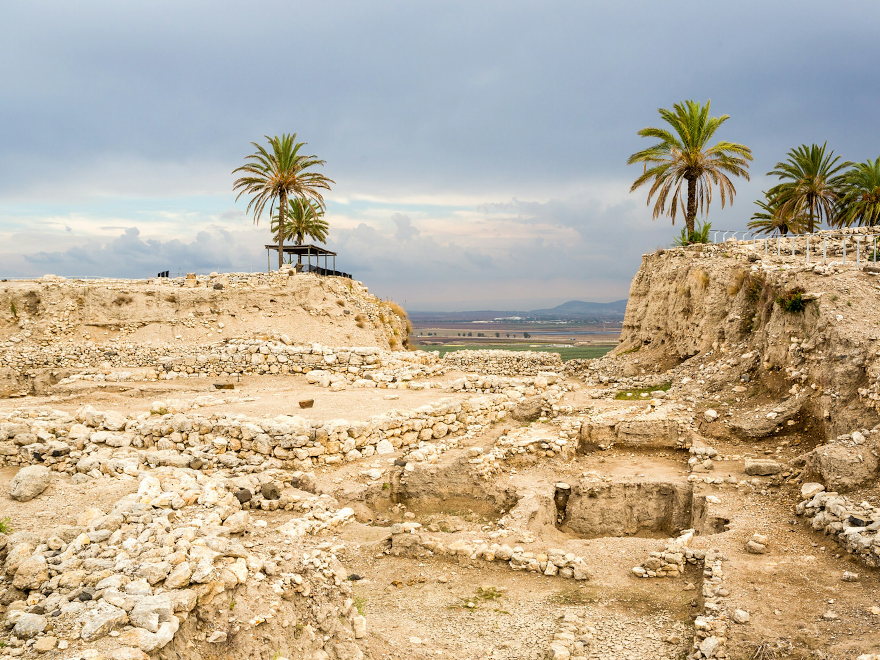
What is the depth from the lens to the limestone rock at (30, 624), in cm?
521.5
